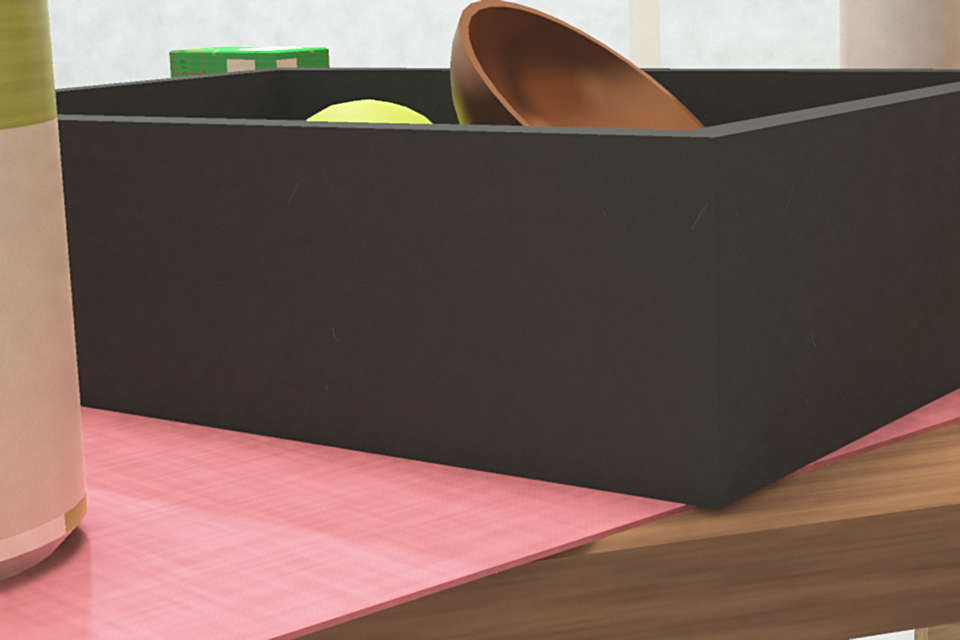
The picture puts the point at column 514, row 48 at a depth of 21.7 inches.
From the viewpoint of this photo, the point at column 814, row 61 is 153.0 inches away.
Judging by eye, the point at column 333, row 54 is 162.3 inches from the camera.
